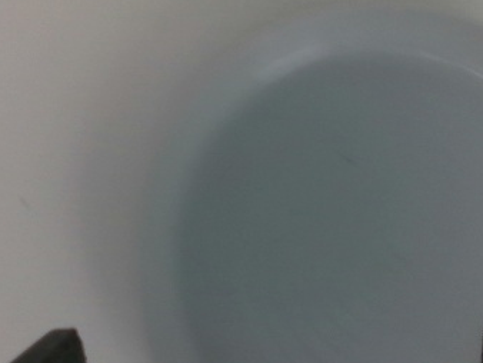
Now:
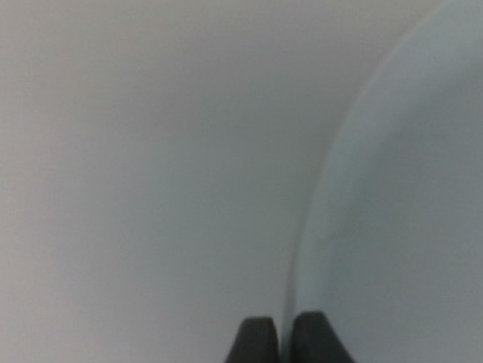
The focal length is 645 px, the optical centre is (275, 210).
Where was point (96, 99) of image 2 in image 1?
[104, 136]
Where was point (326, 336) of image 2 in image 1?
on the gripper
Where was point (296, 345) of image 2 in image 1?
on the gripper
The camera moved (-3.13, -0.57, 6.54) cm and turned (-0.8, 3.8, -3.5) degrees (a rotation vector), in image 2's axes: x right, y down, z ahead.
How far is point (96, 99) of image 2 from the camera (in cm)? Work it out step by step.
In image 1: (104, 136)
Lens distortion: small
Corrected for the turn = (104, 136) rotated by (0.8, -3.8, 3.5) degrees = (62, 113)
Shift in x = 62 - 96 = -34 px
Pixels from centre = 62 - 275 = -213 px
Depth = (focal length * move right - pixels from centre * move ahead) / shift = (645 * (-3.13) - (-213) * 6.54) / (-34) = (-2018.85 - (-1393.02)) / (-34) = -625.83 / (-34) = 18.4 cm
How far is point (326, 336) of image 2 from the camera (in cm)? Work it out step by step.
In image 1: it moves with the camera, so can't triangulate
Depth by eye: about 10.7 cm
